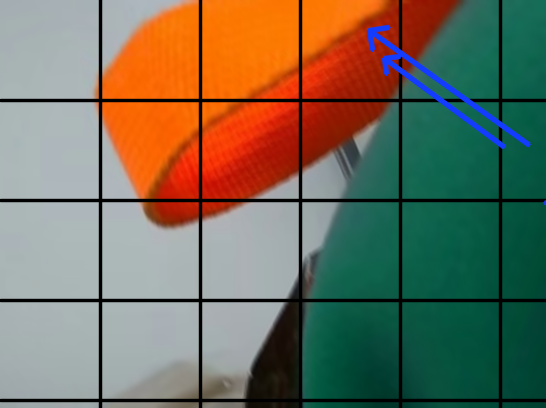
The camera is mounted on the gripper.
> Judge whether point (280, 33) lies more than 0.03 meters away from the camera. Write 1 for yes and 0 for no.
1
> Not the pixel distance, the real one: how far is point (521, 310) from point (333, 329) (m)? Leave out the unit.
0.02
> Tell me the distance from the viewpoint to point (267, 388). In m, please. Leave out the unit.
0.07
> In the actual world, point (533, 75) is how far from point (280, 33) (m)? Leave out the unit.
0.03
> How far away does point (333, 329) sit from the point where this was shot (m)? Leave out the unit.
0.06
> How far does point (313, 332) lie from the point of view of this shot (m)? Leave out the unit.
0.06
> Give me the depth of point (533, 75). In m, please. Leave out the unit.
0.05
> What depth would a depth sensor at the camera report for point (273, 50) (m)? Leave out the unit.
0.06
